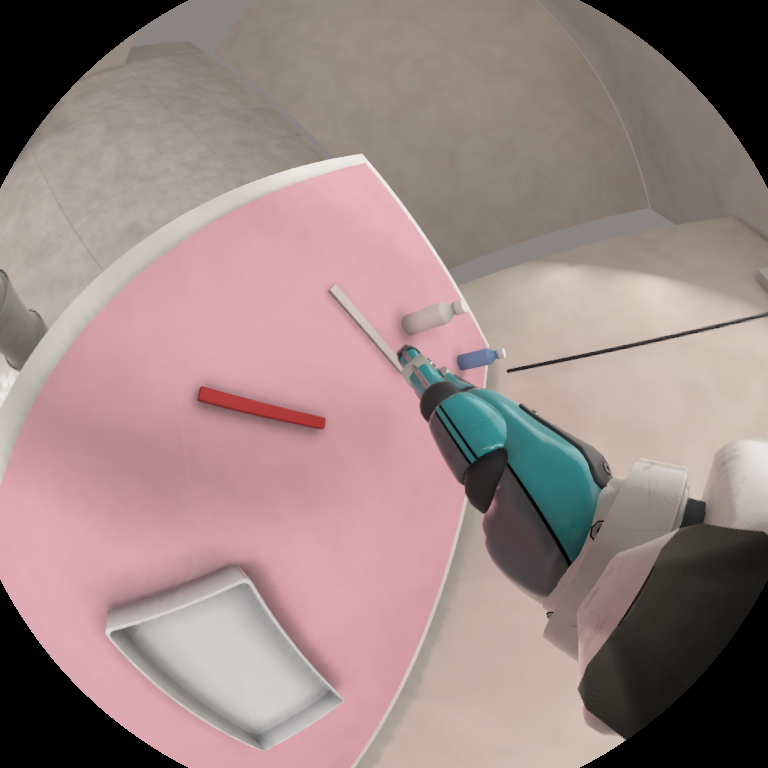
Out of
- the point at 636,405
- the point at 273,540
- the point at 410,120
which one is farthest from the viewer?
the point at 410,120

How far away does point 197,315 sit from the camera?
22.4 centimetres

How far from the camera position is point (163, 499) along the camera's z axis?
0.167m

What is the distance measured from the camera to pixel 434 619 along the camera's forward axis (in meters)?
0.470

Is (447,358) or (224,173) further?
(224,173)

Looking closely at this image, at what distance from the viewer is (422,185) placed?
7.237 feet

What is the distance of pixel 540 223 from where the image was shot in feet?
6.738

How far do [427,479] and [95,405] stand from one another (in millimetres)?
529

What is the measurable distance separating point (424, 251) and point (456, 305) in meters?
0.330

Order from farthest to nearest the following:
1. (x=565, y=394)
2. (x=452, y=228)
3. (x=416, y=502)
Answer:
(x=452, y=228) > (x=565, y=394) > (x=416, y=502)

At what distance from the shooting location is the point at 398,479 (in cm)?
42.4

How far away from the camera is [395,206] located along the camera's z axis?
59.8cm

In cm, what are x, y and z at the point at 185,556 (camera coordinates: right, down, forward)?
(-19.9, 17.3, 16.5)

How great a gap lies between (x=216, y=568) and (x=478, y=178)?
310.6 centimetres

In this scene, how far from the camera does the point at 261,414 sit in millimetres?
258

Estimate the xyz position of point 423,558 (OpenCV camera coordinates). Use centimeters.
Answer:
(8.0, 35.3, 44.0)

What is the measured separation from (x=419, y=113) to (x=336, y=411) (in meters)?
2.972

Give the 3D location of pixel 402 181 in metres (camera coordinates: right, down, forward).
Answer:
(0.202, -2.207, 2.228)

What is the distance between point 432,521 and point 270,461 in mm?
370

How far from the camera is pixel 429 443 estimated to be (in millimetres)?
513

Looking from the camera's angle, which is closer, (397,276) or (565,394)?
(397,276)

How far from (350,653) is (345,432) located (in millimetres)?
390

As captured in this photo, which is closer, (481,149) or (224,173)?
(224,173)
